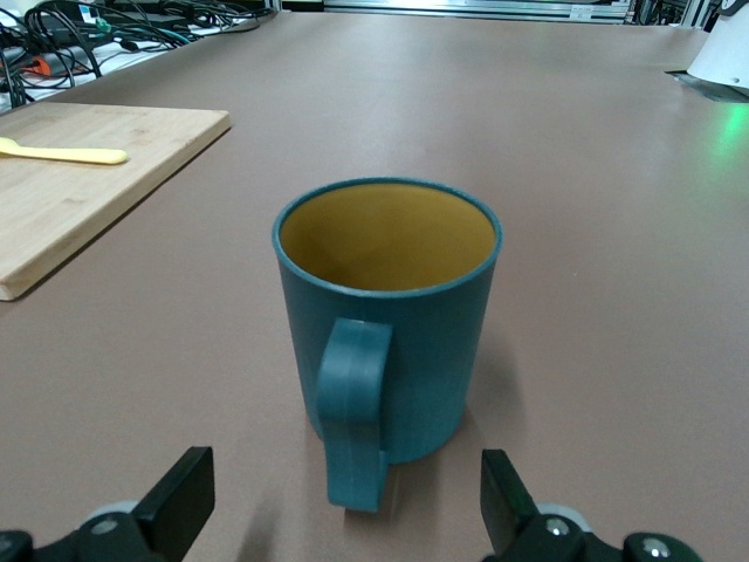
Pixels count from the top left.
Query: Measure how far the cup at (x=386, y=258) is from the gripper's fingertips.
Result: 9.0 cm
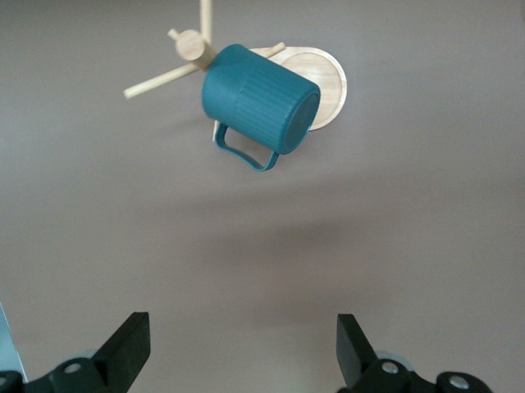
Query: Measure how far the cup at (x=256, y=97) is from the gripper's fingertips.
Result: 21.6 cm
